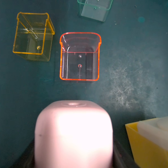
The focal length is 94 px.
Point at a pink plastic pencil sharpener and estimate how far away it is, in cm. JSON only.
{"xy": [74, 131], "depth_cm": 6.5}
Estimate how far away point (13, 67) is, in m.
0.159
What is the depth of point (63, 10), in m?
0.172
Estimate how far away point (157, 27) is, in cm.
15.5
